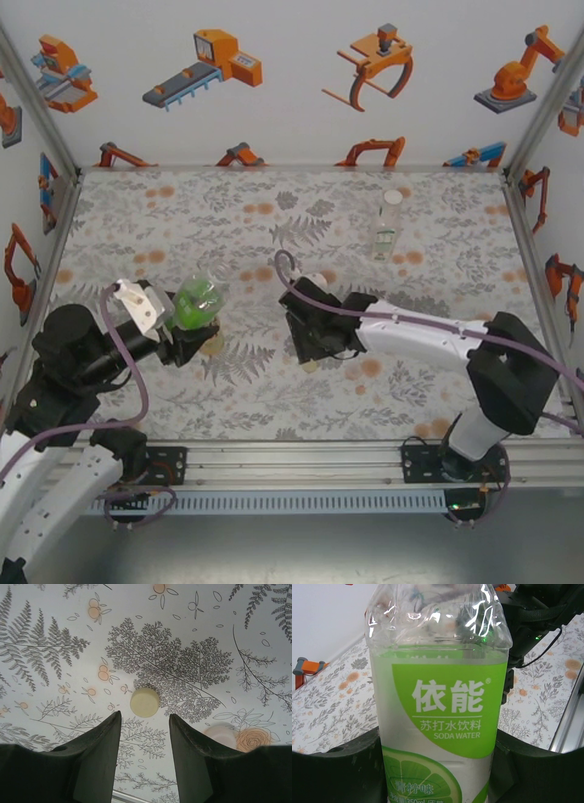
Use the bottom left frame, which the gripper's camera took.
Operator: How far in front of the end effector tip, along its axis, is the yellowish cap near (145, 702)?
Robot: 26 millimeters
Operator: How far in front of the end effector tip, along its axis, is the whitish cap near (219, 732)?
Robot: 13 millimeters
Operator: Relative to the gripper, how far over to the left or right is the whitish cap near (219, 732)?
Robot: 82 millimeters to the right
